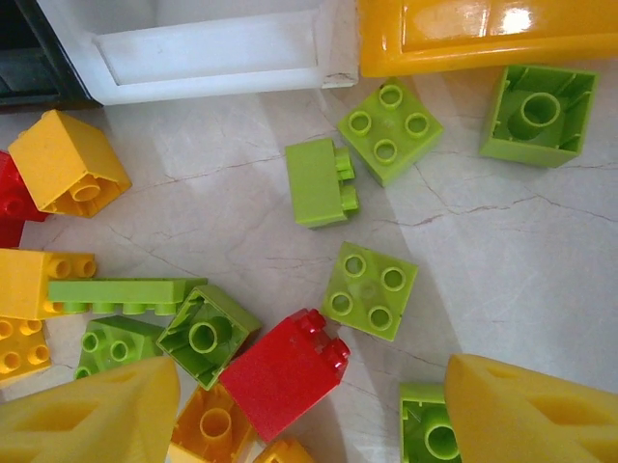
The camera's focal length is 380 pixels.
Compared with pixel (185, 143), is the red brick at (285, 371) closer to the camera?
yes
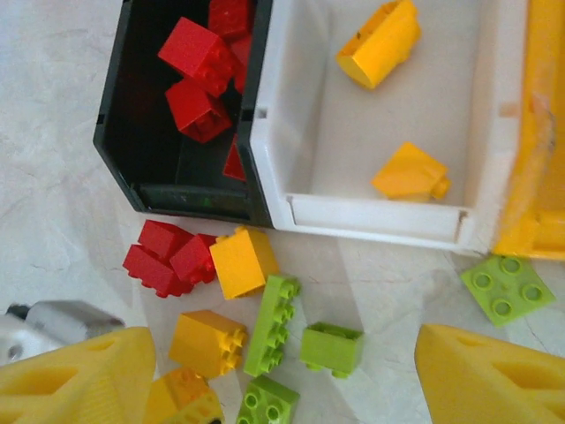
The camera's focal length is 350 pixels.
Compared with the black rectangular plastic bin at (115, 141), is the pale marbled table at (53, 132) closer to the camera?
no
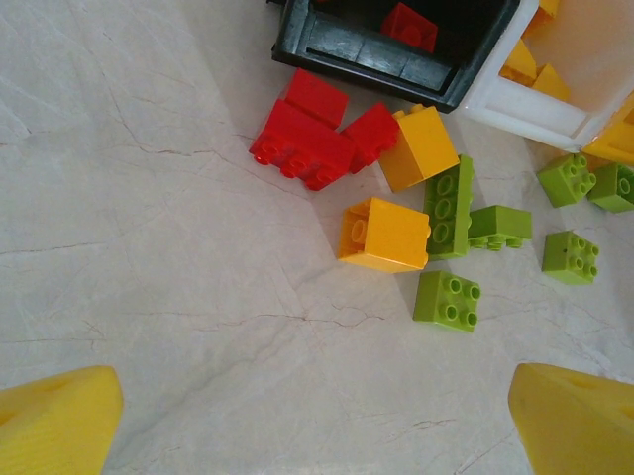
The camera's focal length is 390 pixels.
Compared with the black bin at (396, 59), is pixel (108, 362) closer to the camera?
yes
